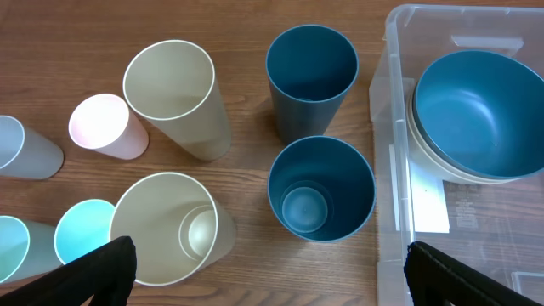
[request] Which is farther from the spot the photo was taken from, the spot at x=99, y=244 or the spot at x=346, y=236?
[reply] The spot at x=99, y=244
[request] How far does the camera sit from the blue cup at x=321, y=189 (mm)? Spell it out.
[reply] Three hundred seventy-three millimetres
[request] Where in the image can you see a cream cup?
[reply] x=166, y=229
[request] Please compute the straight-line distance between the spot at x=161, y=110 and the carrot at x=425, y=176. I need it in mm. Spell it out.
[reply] Can't see any carrot
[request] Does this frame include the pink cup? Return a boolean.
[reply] True
